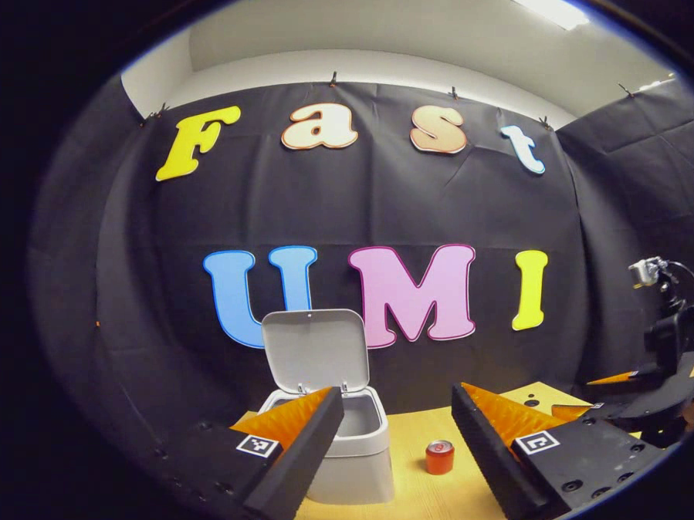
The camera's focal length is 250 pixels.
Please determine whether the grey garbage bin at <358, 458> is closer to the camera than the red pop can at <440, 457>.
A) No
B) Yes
B
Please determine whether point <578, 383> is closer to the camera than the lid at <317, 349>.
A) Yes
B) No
B
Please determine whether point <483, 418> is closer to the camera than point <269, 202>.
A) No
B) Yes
B
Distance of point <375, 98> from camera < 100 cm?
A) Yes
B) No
A
